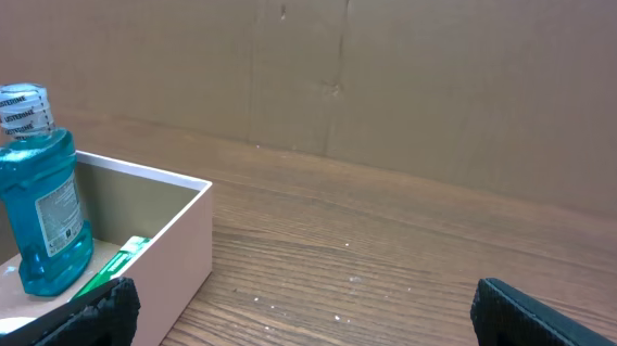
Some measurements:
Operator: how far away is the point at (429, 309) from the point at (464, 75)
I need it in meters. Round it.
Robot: My estimate is 0.36 m.
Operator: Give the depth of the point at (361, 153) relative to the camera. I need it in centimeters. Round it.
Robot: Estimated at 62 cm.
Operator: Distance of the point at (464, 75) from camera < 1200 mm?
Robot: Yep
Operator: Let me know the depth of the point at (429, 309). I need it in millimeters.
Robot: 346 mm, roughly.
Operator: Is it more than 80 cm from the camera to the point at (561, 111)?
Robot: Nope
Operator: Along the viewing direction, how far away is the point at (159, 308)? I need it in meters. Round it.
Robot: 0.26 m or so.
